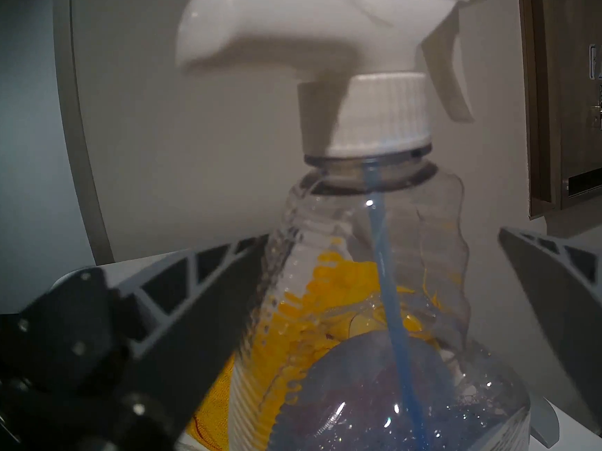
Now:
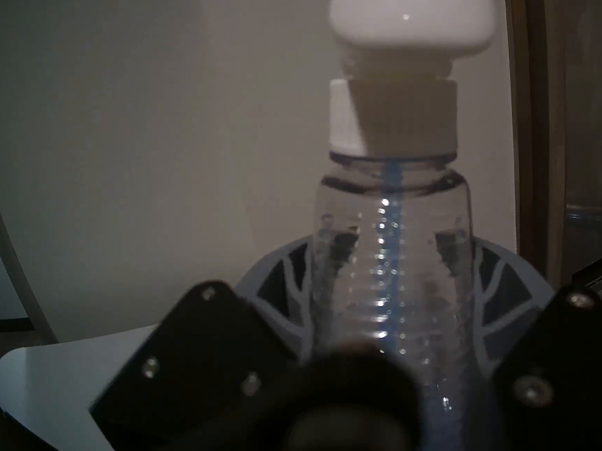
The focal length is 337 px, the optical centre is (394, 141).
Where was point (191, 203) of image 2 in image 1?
[271, 142]
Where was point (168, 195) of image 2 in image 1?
[254, 134]
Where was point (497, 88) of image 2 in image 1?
[514, 45]
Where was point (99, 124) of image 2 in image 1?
[204, 71]
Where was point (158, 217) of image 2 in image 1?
[243, 151]
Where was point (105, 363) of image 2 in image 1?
hidden
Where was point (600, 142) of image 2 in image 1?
[582, 84]
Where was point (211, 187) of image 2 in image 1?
[289, 130]
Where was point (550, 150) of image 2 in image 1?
[549, 85]
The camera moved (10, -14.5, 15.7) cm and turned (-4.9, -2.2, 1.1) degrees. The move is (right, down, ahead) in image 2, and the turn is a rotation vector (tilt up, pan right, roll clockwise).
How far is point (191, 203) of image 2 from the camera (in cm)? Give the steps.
Same point in image 1: (271, 142)
Lens distortion: too large to triangulate
Estimated depth ≈ 49.5 cm
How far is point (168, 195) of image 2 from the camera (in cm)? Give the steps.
Same point in image 1: (254, 134)
Lens distortion: too large to triangulate
Estimated depth ≈ 48.0 cm
